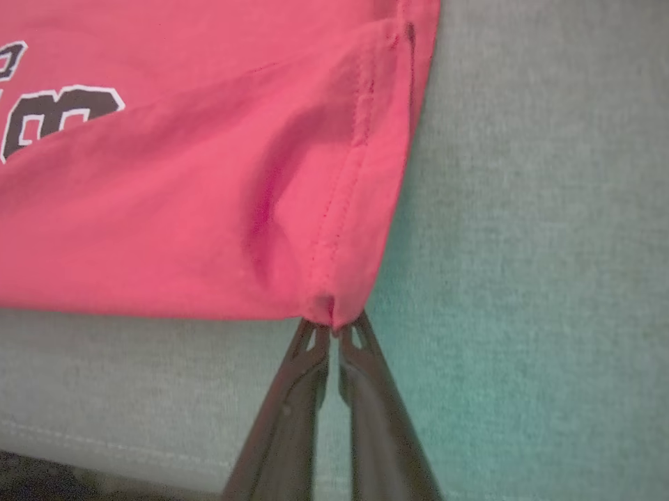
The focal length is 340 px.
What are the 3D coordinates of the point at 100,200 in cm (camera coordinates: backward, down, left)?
(-15.4, -2.3, 10.6)

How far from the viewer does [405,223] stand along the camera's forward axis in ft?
0.434

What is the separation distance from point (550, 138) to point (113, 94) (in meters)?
0.191

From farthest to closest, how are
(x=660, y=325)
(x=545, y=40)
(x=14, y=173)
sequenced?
1. (x=14, y=173)
2. (x=545, y=40)
3. (x=660, y=325)

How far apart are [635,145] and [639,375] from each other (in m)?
0.080

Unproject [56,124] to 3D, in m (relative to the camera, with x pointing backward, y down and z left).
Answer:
(-0.166, -0.061, 0.135)

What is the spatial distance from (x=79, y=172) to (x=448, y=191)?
16.3cm

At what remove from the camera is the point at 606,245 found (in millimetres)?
118

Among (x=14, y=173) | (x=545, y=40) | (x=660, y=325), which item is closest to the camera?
(x=660, y=325)

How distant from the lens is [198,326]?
0.148 m

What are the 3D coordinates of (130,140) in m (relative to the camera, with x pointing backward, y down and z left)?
(-0.154, -0.049, 0.091)

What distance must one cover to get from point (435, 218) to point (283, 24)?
109mm

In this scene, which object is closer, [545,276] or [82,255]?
[545,276]

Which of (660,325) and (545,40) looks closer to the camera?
(660,325)

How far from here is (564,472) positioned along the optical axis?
0.360ft

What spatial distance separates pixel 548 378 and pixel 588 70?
0.115 m

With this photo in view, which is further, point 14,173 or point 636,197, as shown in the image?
point 14,173

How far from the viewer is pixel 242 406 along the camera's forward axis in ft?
0.452

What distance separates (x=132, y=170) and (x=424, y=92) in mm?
130

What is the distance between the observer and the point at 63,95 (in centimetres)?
17.0

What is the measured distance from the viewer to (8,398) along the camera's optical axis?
163mm

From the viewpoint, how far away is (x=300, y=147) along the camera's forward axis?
0.137 meters

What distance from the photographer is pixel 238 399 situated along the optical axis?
13.9 centimetres
